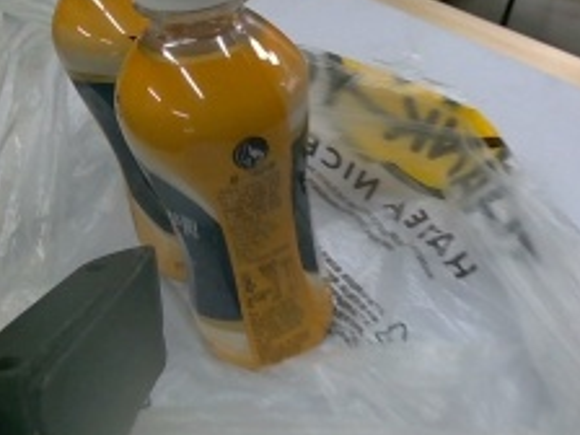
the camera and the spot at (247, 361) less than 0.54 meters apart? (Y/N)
Y
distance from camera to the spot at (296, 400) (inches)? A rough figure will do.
about 9 inches
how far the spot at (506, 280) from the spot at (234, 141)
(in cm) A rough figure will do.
about 14 centimeters
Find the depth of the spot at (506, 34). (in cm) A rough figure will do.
about 45 centimeters
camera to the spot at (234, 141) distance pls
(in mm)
about 159 millimeters
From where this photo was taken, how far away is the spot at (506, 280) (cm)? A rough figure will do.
about 24 centimeters
